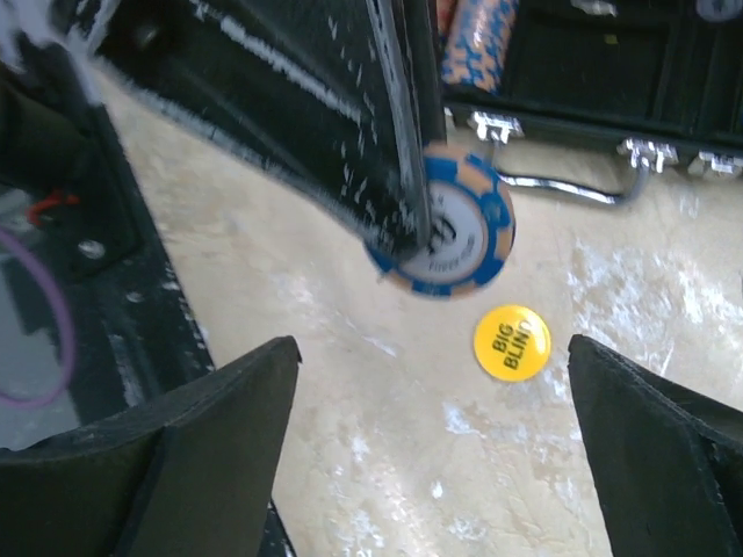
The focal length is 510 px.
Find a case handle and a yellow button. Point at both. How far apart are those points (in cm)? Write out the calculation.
Case handle: at (649, 156), depth: about 30.4 cm
Yellow button: at (513, 342), depth: about 33.1 cm
Offset in the image plane: about 14.0 cm
Depth offset = 33.1 - 30.4 = 2.7 cm
Total distance = sqrt(offset in the image plane^2 + depth offset^2) = sqrt(14.0^2 + 2.7^2) = 14.3 cm
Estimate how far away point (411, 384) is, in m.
0.343
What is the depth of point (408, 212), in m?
0.119
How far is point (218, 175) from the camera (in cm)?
38.5
